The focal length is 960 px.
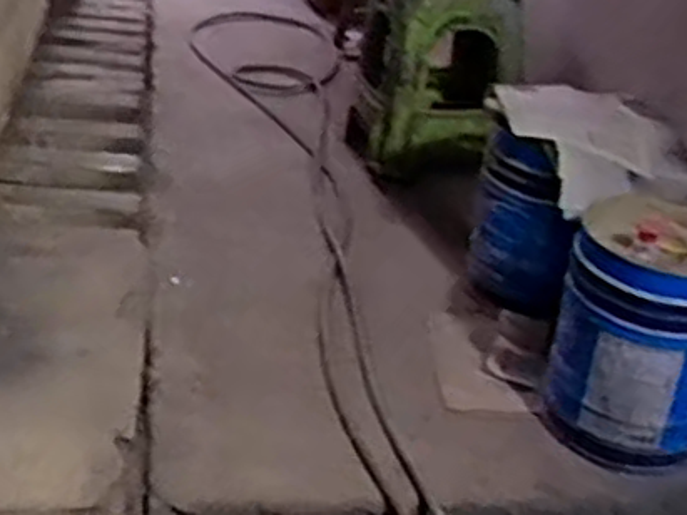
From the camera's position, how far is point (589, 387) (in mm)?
1463

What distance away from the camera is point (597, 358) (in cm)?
142.8

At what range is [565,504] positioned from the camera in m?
1.443

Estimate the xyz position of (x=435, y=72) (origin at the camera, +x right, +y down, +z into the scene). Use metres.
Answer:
(0.249, -0.499, 2.591)

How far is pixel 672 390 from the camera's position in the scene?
1.415 m

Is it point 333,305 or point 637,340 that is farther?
point 333,305

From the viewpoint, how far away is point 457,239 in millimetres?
2351

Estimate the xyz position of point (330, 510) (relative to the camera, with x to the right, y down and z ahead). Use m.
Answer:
(-0.019, 0.360, 1.367)

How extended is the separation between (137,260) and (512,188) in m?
0.824

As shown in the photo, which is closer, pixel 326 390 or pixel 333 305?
pixel 326 390

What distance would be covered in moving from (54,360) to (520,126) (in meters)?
0.898

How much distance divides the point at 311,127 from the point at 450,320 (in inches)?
46.19

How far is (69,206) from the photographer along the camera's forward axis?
223.4cm

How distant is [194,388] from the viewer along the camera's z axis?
1.564 metres

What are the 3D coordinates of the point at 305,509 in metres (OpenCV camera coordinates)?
(-0.054, 0.353, 1.349)

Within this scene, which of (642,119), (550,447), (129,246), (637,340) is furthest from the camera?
(129,246)

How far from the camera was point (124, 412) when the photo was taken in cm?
149.2

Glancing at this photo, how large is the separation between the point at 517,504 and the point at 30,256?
43.11 inches

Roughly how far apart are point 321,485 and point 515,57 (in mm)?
1582

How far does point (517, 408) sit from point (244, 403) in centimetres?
46.7

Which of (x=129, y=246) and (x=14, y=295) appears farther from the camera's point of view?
(x=129, y=246)

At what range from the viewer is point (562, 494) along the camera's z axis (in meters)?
1.453

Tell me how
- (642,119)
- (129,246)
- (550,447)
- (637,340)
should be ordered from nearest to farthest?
(637,340) → (550,447) → (642,119) → (129,246)
